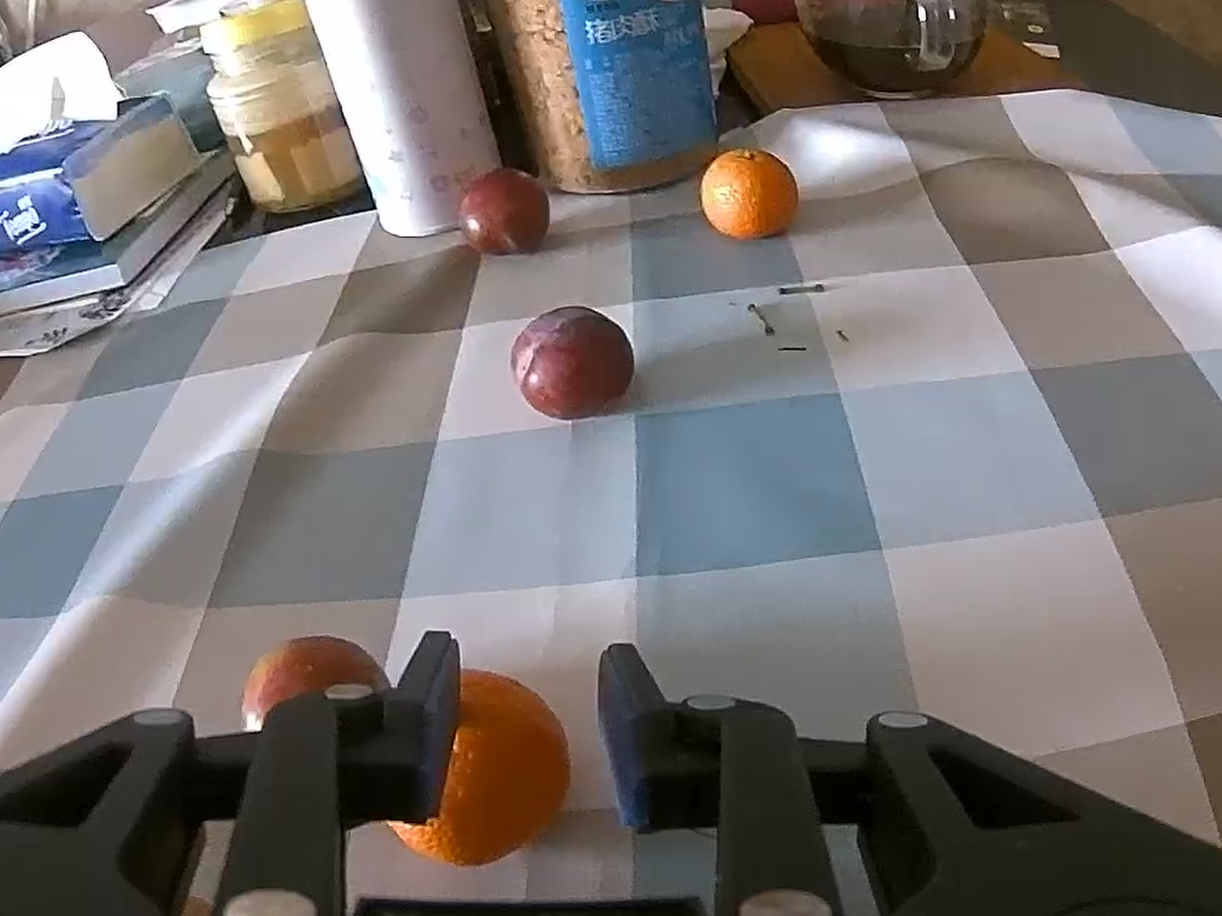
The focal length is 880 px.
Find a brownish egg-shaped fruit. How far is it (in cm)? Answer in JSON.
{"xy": [572, 359], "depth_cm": 25.4}
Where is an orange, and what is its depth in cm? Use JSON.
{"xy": [507, 777], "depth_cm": 15.4}
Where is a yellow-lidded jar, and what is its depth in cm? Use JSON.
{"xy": [272, 93], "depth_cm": 41.1}
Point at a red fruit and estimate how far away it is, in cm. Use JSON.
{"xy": [298, 666], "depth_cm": 18.4}
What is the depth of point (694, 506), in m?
0.237
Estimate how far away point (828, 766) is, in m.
0.086
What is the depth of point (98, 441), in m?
0.334
